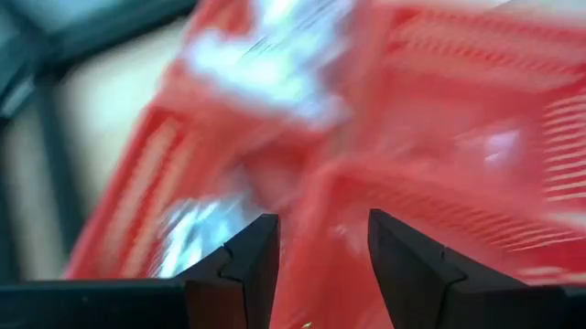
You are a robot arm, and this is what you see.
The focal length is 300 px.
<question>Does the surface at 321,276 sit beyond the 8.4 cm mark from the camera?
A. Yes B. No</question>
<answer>A.</answer>
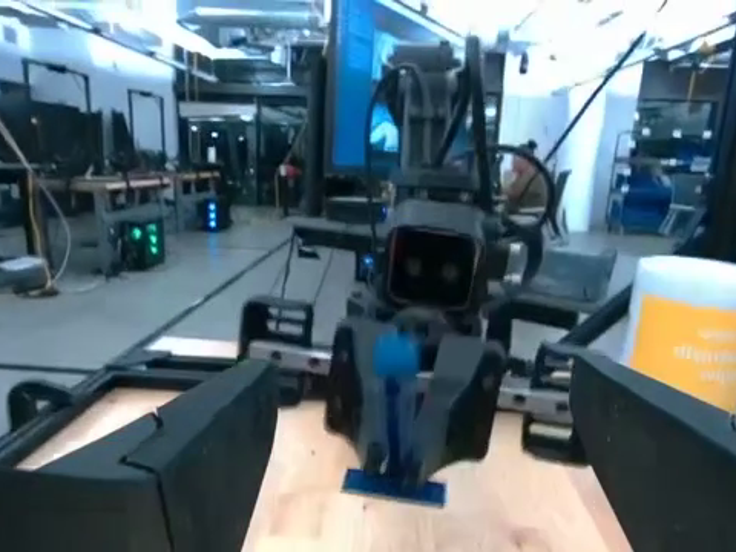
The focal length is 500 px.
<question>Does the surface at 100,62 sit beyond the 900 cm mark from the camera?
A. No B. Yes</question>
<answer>A.</answer>
